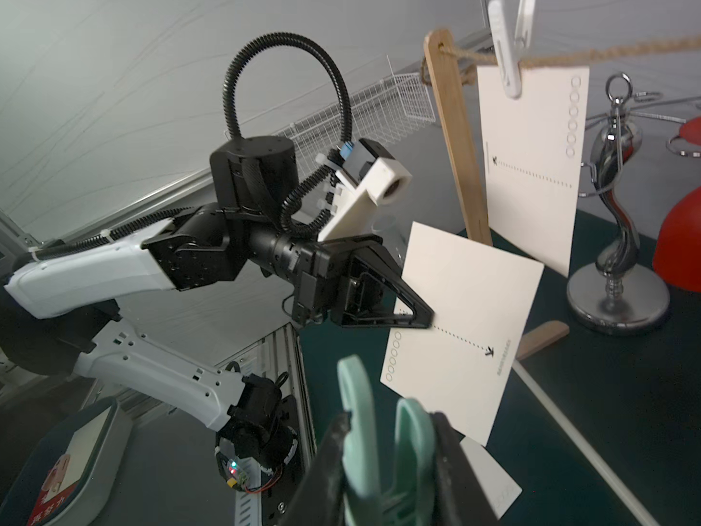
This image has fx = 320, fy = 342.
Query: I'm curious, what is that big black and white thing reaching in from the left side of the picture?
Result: It is a robot arm with a black gripper at its end.
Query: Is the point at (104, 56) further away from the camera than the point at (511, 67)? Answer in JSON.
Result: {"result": true}
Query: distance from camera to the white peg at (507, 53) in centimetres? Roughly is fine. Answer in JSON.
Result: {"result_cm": 20}
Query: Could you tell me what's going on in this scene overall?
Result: A black and white robot arm is gripping a pale card with a dotted line and a small dark figure printed on it, above a dark green surface. A similar card hangs from a rope nearby, and a shiny metal stand and some red objects are at the right. Two mint-green gripper tips poke in from the bottom of the view.
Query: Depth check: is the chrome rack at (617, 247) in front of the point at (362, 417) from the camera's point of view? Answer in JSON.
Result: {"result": false}
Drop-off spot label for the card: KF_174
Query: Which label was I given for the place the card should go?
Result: The card should go to the spot labelled KF_174.
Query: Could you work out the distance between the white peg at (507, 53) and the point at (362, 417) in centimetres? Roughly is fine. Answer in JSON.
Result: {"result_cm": 23}
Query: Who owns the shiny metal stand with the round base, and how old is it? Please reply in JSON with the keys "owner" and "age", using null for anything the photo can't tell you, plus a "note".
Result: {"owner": null, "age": null, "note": "The photo can't show who owns the stand or how old it is."}
